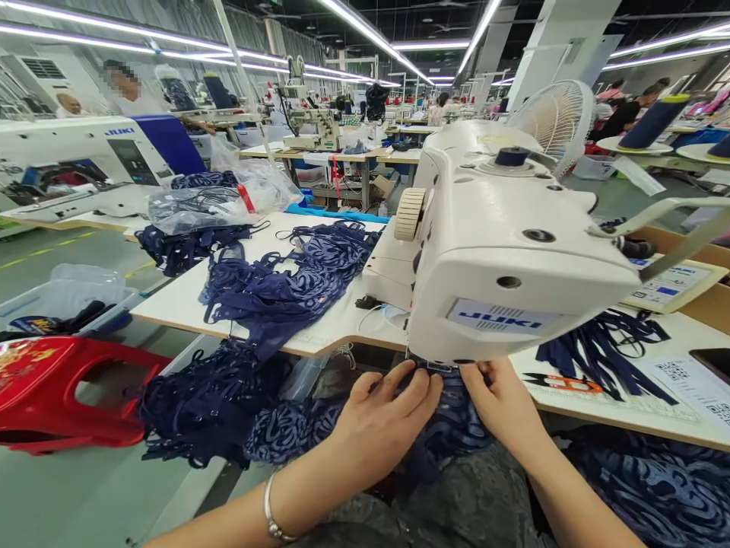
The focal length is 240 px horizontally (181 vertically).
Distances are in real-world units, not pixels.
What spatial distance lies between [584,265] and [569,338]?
0.483m

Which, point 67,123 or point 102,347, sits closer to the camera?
point 67,123

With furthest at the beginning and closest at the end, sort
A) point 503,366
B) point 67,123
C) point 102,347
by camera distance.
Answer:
point 102,347 → point 67,123 → point 503,366

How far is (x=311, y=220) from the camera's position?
0.794 m

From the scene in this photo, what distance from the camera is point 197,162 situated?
1.102 metres

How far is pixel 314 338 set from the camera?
45.8cm

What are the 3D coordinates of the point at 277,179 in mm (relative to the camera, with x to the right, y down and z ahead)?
(-360, -513, 983)

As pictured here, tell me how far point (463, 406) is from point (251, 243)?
70.9 centimetres

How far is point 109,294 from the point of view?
4.240 feet

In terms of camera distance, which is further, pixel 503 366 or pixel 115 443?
pixel 115 443

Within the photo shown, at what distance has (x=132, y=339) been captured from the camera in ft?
4.260

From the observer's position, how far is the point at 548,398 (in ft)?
1.214

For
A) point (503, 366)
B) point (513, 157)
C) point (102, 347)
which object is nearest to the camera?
point (513, 157)

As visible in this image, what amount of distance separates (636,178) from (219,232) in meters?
1.037

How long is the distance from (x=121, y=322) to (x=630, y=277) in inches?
70.71

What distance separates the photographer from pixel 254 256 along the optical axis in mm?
658

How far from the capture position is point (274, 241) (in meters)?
0.717

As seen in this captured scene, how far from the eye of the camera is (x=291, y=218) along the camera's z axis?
2.624 feet

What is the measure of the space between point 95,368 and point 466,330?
221.3 centimetres

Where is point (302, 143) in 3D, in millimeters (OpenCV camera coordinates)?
(-508, -1394, 1917)

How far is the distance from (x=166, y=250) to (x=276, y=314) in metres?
0.566

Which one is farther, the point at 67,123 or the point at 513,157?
the point at 67,123

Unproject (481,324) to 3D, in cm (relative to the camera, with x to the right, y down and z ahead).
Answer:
(6.7, 3.8, 13.9)
